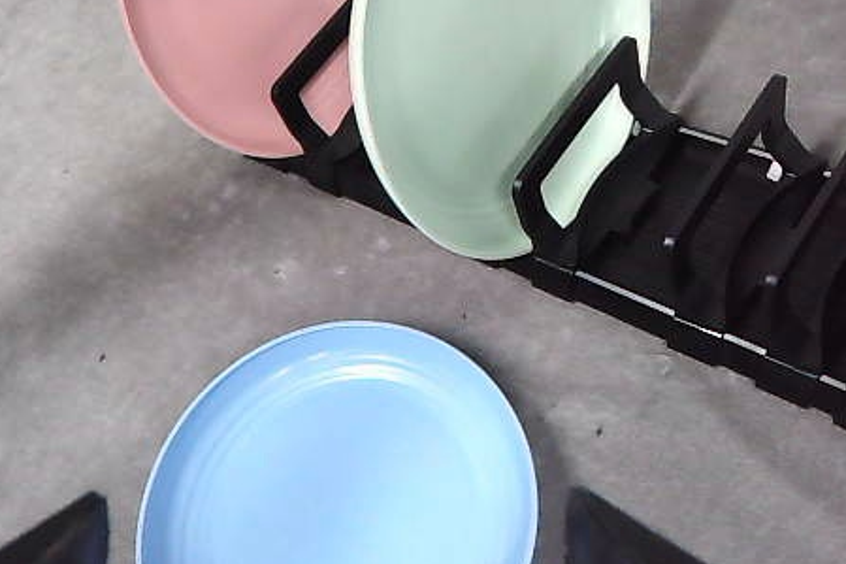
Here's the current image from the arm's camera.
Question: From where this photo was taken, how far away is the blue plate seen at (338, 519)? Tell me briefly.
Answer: Around 16.4 inches.

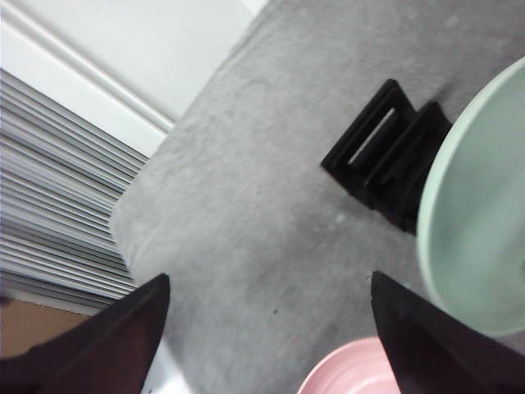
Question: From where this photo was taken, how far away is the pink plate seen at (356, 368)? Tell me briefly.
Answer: Around 13.7 inches.

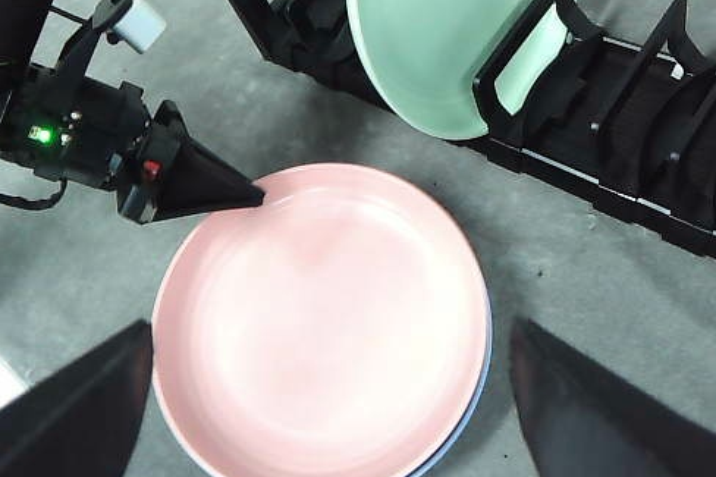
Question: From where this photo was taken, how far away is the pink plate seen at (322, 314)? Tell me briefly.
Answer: Around 16.8 inches.

